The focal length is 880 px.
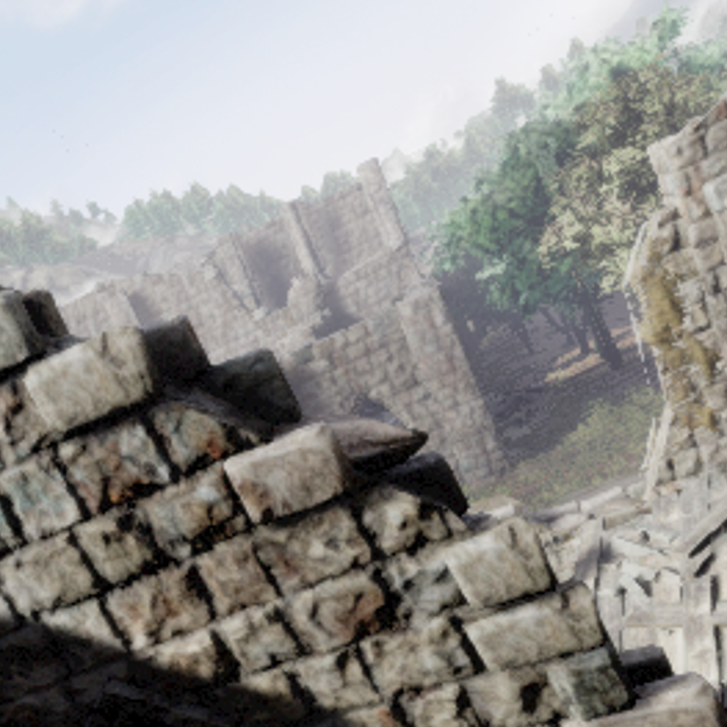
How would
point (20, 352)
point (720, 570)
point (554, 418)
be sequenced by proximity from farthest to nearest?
point (554, 418)
point (720, 570)
point (20, 352)

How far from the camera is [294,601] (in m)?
4.76

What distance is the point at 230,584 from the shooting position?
4789 mm

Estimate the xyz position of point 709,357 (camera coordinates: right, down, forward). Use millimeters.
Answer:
(5078, 54, 14038)

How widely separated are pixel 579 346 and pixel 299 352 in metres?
24.6

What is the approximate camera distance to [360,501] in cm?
469

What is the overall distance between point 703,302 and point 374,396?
13816 millimetres

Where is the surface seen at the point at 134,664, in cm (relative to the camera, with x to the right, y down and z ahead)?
(-134, 176, 485)

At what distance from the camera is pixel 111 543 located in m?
4.77

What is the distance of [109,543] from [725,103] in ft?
37.5

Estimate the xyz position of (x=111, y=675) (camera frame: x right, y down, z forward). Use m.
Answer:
(-1.48, 1.84, 4.86)

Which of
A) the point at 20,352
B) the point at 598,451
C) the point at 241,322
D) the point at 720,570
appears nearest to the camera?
the point at 20,352

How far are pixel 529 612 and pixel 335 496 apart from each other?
1222 millimetres

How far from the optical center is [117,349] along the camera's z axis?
14.9ft

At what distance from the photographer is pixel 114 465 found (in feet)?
15.4

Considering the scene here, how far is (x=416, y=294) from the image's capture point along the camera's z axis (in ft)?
89.0

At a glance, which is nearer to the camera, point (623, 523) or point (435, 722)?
point (435, 722)

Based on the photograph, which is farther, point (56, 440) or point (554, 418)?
point (554, 418)

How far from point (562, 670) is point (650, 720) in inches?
22.5

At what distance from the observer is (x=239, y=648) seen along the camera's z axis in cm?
481

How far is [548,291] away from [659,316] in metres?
22.2

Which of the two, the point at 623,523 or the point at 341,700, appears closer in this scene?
the point at 341,700

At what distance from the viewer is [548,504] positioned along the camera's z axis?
22834 millimetres
